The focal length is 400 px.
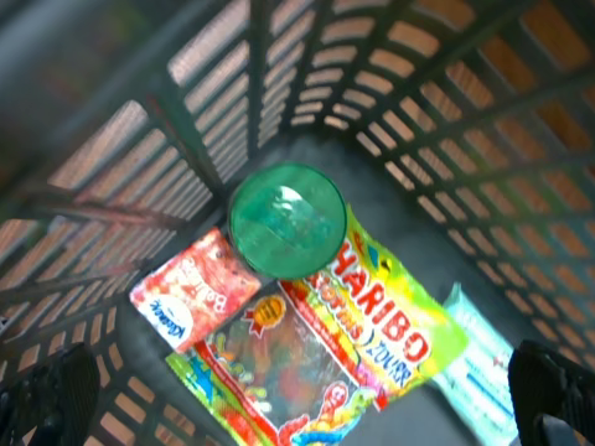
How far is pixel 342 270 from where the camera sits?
0.287 m

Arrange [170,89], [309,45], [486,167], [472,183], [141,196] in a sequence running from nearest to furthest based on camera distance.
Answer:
[170,89] < [141,196] < [309,45] < [486,167] < [472,183]

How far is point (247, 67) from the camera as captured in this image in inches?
5.33

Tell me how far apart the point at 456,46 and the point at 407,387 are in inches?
8.90

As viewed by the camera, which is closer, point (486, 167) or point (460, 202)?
point (486, 167)

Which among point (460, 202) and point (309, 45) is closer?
point (309, 45)

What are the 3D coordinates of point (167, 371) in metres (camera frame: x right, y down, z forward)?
(-0.093, 0.106, 0.289)

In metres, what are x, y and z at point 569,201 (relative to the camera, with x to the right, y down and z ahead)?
(0.134, -0.011, 0.193)

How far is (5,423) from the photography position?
66mm

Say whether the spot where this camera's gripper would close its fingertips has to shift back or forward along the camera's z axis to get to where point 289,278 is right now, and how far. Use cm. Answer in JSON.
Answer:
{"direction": "forward", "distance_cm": 12.7}

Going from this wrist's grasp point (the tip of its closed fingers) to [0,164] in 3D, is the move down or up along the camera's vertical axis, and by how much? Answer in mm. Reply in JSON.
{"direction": "up", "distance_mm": 44}

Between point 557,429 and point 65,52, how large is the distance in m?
0.110

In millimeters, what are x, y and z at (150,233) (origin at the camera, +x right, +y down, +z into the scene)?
(-77, 5, 212)

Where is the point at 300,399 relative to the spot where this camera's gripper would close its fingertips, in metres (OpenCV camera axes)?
(0.001, 0.087, 0.180)

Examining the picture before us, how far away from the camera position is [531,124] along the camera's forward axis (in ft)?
0.566

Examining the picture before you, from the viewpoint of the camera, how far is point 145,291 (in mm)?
262

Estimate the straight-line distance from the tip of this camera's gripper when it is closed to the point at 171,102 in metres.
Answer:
0.076

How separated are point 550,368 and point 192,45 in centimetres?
10.4

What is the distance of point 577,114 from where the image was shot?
6.01 inches

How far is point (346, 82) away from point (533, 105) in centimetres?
9.9

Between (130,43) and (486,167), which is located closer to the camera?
(130,43)

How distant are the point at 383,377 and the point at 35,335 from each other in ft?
0.704

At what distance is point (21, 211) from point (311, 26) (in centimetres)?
11.8

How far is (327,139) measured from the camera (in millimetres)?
311

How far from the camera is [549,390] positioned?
0.076 metres

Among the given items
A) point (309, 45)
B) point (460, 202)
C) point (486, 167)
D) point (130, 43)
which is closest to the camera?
point (130, 43)

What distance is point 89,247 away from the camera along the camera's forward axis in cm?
14.6
